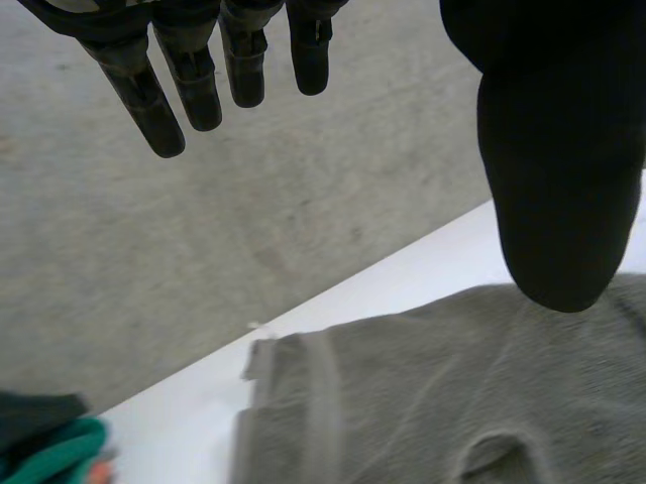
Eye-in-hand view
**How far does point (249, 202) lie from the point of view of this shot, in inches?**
Relative to the camera, point (249, 202) sits at a depth of 27.2 inches.

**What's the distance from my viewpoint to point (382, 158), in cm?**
The camera sees point (382, 158) at a depth of 79.8 centimeters.

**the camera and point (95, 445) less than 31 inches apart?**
Yes

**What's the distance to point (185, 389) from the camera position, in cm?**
The camera sees point (185, 389) at a depth of 56.6 centimeters.

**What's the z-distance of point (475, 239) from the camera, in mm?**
The camera is separated from point (475, 239) by 692 millimeters.

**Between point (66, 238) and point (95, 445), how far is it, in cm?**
Going straight from point (95, 445) to point (66, 238) covers 31.1 centimeters.

